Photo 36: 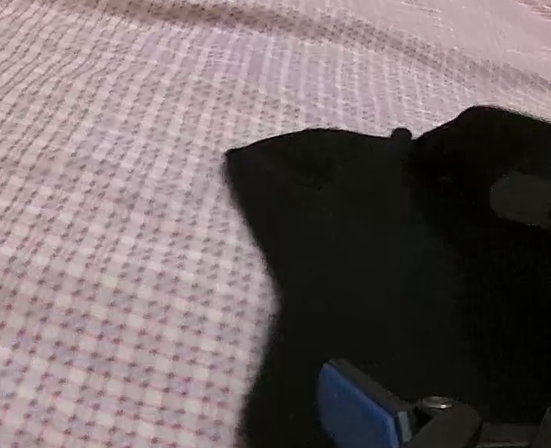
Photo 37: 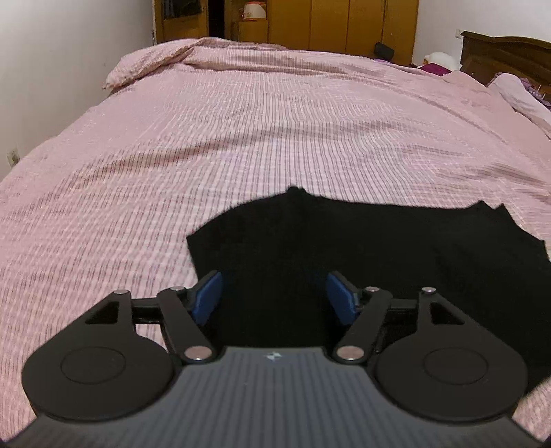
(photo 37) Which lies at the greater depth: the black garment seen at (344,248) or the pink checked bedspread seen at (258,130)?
pink checked bedspread
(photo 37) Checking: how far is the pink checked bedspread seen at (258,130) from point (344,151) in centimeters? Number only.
13.8
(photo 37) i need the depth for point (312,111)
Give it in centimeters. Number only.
50.2
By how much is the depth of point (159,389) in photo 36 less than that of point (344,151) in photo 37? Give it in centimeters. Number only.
18.1
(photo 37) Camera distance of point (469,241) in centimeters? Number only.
25.0
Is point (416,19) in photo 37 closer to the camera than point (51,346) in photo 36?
no
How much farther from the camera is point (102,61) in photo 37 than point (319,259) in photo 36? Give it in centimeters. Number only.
145.6
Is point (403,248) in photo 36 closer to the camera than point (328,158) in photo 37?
yes
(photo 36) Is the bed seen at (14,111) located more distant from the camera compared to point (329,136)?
no
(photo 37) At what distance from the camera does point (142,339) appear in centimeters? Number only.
6.3
